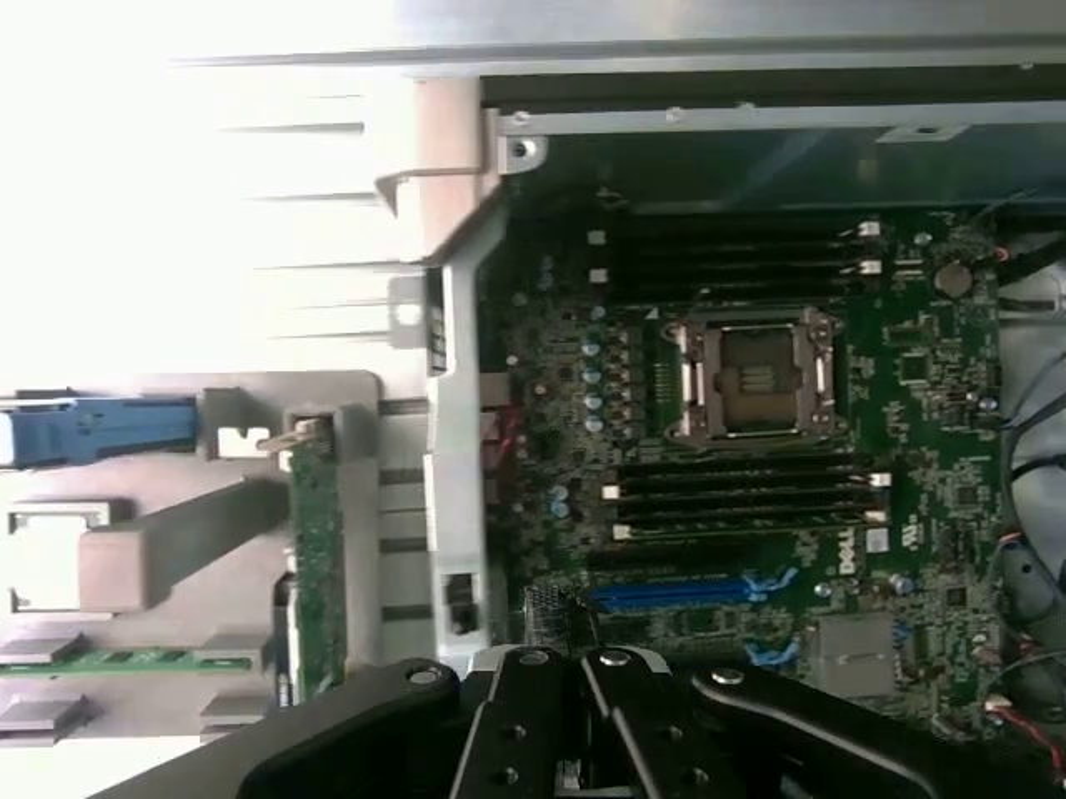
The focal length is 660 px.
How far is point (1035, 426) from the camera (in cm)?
38.4
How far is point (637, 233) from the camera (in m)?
0.357
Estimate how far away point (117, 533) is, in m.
0.232
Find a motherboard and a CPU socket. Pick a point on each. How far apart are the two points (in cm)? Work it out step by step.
Motherboard: pixel (742, 445), depth ≈ 36.2 cm
CPU socket: pixel (757, 367), depth ≈ 36.2 cm
Difference in the image plane ≈ 4.4 cm
Depth difference = 36.2 − 36.2 = 0.0 cm
Total distance = √(difference in the image plane² + depth difference²) = √(4.4² + 0.0²) = 4.4 cm
